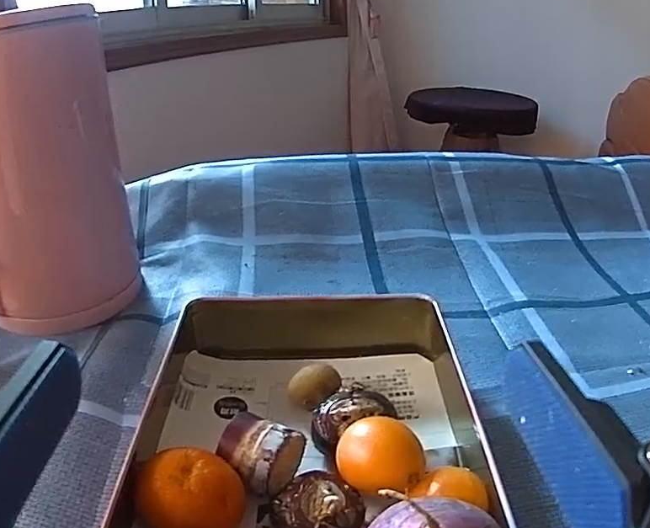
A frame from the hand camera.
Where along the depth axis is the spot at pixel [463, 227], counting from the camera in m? 0.466 meters
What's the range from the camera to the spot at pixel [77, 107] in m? 0.309 meters
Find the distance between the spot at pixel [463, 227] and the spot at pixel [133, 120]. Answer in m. 1.093 meters
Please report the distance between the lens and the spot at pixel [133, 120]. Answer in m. 1.277 meters
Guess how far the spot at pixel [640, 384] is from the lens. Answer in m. 0.283 meters
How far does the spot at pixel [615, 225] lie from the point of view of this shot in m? 0.480 meters
